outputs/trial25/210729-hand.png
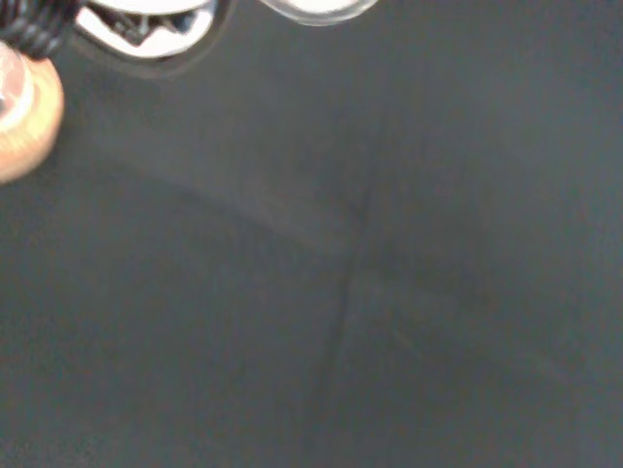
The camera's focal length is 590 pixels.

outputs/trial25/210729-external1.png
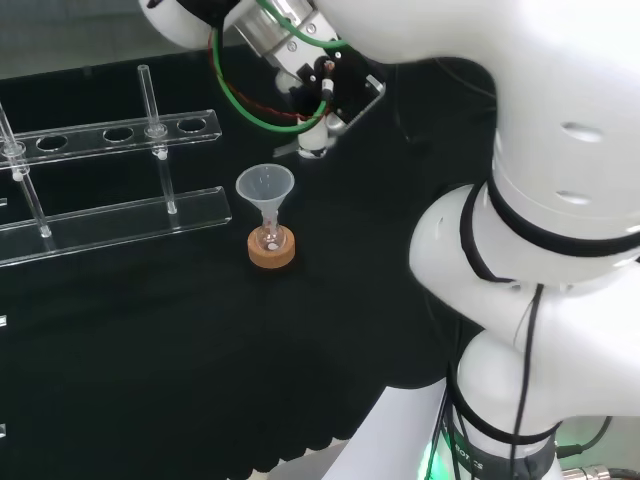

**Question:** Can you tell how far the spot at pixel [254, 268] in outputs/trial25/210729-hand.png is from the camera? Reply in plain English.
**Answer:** Roughly 14.2 inches from the viewpoint.

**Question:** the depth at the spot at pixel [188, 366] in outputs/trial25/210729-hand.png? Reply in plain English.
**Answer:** Roughly 12.8 inches from the viewpoint.

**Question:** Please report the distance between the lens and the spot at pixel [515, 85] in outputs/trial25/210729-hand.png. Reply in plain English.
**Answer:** 20.6 inches, roughly.

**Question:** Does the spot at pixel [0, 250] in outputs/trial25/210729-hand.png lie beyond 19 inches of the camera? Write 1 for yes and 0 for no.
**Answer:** 0

